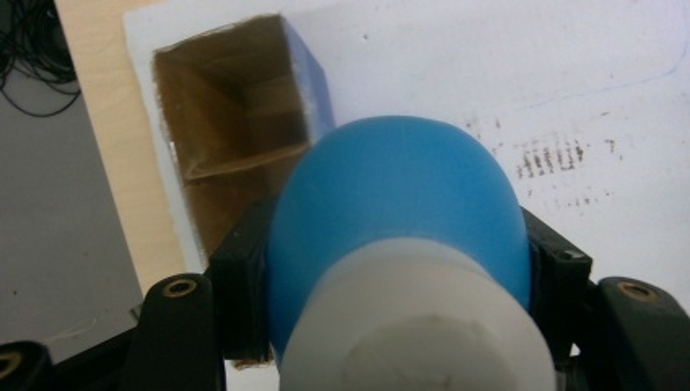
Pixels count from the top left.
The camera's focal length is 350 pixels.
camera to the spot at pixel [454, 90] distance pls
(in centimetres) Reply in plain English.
That's 38.8 cm.
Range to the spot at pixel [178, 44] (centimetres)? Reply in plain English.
Maybe 25.3 cm.
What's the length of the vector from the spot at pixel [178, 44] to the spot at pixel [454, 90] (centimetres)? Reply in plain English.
About 27.6 cm apart.
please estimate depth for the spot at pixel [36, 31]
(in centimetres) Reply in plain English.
Depth: 108.3 cm.
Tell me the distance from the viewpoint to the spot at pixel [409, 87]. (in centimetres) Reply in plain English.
Approximately 39.1 cm.
